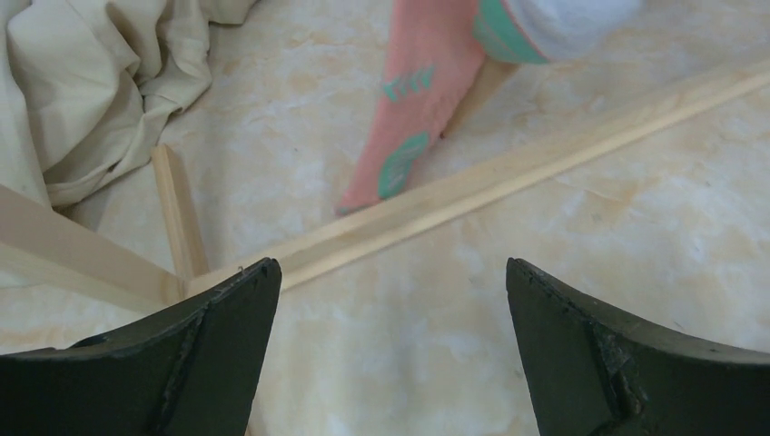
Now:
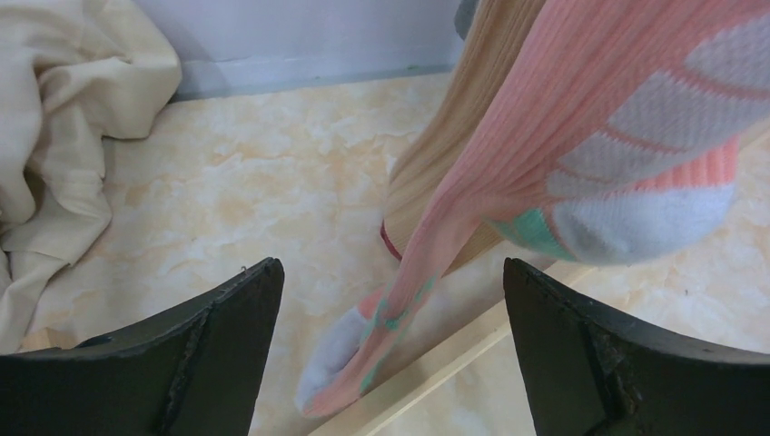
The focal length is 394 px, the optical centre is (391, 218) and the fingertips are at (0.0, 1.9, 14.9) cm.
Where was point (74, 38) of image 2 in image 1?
out of view
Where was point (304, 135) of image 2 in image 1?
[366, 28]
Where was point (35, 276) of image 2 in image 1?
[160, 110]
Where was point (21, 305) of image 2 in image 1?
[150, 133]
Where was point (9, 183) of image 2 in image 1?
[146, 35]
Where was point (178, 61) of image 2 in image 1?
out of view
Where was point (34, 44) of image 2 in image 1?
out of view
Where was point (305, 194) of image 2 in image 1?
[361, 74]
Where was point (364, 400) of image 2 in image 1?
[386, 204]
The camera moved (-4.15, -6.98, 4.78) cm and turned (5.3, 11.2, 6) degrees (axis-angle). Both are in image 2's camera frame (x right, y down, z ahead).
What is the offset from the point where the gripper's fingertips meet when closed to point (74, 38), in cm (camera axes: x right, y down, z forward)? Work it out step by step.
In image 1: out of view, so can't triangulate
Depth by eye ≈ 24.7 cm
Right of the camera ≈ -20.2 cm
Down from the camera ≈ -11.4 cm
From the fingertips = (right, down, depth) − fingertips = (-20.2, -11.4, 24.7) − (0.0, 1.9, 14.9) = (-20.2, -13.3, 9.8) cm
Would the fingertips close on that exact spot? no
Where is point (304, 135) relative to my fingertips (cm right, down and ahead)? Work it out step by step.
In image 1: (366, 28)
Lens distortion: small
With the camera's turn undone = (366, 28) rotated by (-5.3, -11.2, -6) degrees = (271, 73)
Shift in y = 73 − 135 = -62 px
Pixels from centre = 73 − 218 = -145 px
Depth = (focal length × move down − pixels from centre × move ahead) / shift = (394 × (-6.98) − (-145) × 4.78) / (-62) = (-2750.12 − (-693.1)) / (-62) = -2057.02 / (-62) = 33.2 cm
Right of the camera = (x − centre x) × depth / focal length = (304 − 391) × 33.2 / 394 = -7.3 cm
Down from the camera = (y − centre y) × depth / focal length = (135 − 218) × 33.2 / 394 = -7.0 cm
From the fingertips = (right, down, depth) − fingertips = (-7.3, -7.0, 33.2) − (0.0, 1.9, 14.9) = (-7.3, -8.9, 18.3) cm
Would the fingertips close on that exact spot? no
